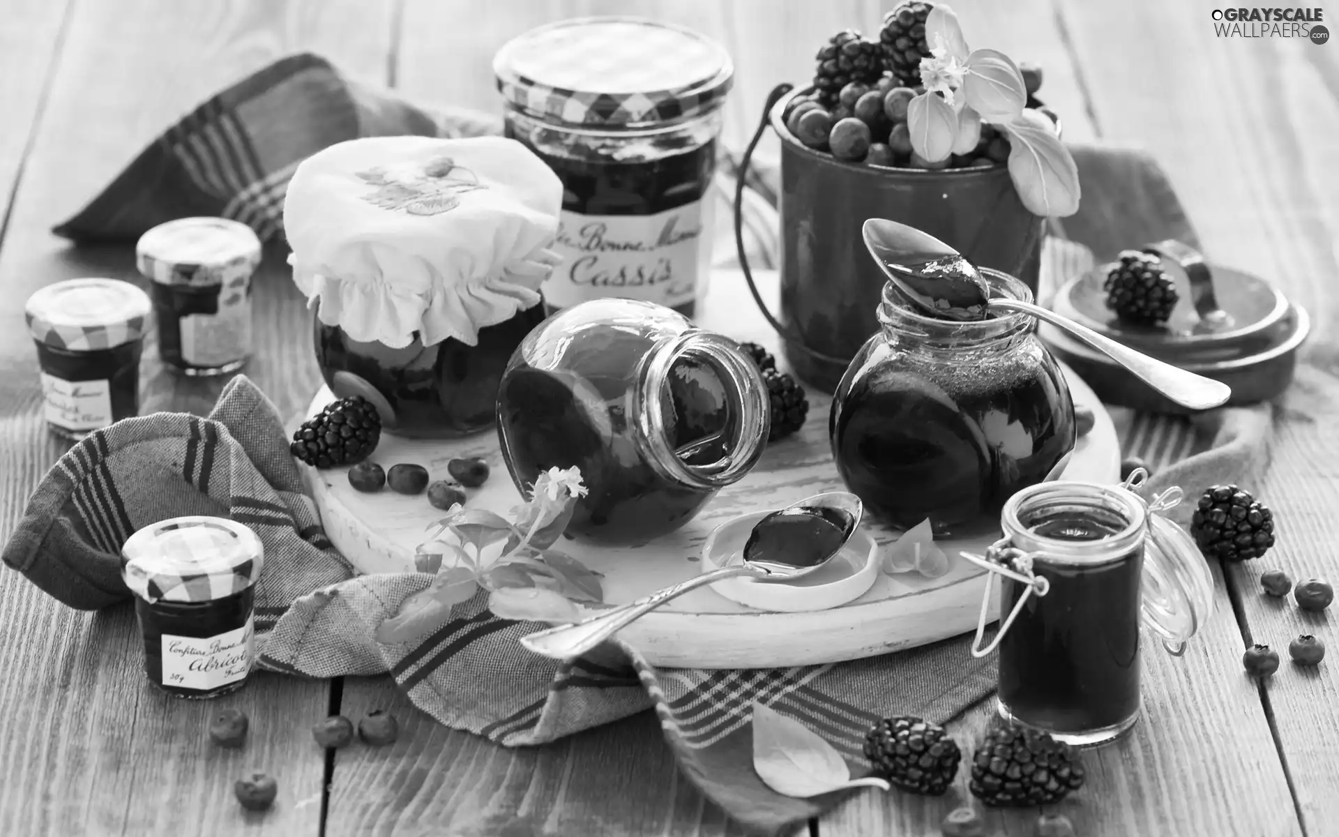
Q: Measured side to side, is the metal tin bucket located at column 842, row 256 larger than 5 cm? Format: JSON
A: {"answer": true}
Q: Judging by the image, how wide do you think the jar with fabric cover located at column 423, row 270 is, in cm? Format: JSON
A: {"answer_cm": 8.6}
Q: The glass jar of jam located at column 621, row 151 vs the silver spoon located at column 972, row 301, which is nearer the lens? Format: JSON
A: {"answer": "silver spoon"}
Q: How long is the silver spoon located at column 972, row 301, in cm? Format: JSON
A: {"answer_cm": 12.3}
